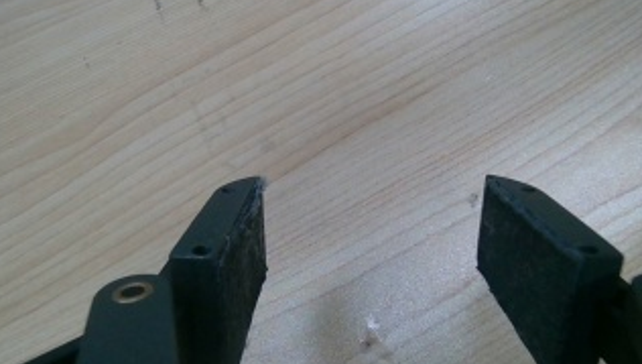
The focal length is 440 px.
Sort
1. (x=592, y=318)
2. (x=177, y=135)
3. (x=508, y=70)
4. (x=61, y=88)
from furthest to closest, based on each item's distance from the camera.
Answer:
(x=61, y=88) > (x=177, y=135) > (x=508, y=70) > (x=592, y=318)

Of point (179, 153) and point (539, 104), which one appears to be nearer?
point (539, 104)

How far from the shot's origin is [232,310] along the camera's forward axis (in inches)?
3.06

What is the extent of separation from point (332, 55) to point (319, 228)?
0.255 feet

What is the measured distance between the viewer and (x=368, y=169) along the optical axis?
0.157 metres

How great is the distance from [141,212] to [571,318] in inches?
5.83

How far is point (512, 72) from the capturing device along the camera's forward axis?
0.162 meters

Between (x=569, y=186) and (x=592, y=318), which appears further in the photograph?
(x=569, y=186)

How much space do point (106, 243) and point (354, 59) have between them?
12.1cm

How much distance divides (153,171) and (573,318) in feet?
0.508

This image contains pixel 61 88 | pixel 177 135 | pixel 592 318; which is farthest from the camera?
pixel 61 88

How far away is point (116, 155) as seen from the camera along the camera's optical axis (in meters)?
0.186

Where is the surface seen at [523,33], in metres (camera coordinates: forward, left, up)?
(0.169, -0.078, 0.058)

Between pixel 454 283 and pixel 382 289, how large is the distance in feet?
0.070

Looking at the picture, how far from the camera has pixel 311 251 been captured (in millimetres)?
147

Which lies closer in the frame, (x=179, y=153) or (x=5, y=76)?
(x=179, y=153)

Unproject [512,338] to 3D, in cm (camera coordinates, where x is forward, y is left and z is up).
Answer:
(12.1, -5.3, -4.4)

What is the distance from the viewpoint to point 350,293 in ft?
0.451

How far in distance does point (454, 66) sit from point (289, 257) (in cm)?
9.6

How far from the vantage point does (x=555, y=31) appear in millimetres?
167

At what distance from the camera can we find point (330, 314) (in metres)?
0.136

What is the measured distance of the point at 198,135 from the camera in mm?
182

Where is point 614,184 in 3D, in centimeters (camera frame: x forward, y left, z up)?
(13.5, -9.1, -0.1)
